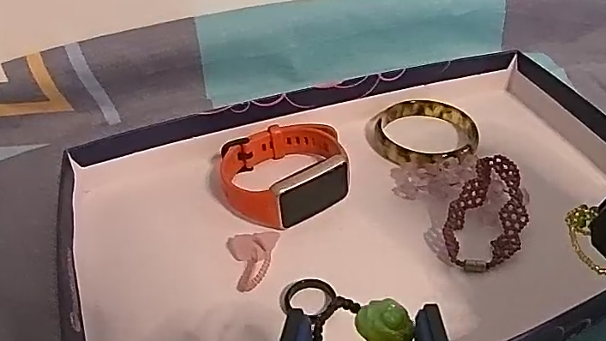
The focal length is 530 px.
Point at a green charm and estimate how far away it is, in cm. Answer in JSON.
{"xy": [386, 326], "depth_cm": 12.2}
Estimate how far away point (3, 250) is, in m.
0.230
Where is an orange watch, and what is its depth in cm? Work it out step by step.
Pixel: (309, 191)
Edges: (224, 197), (345, 153)
Size in pixels = sqrt((345 - 224)^2 + (197 - 153)^2) = 129 px
True size ≈ 6.3 cm
Depth = focal length * true size / size in pixels = 530 * 6.3 / 129 = 25.9 cm
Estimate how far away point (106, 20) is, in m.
0.323
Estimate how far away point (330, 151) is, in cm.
28.2
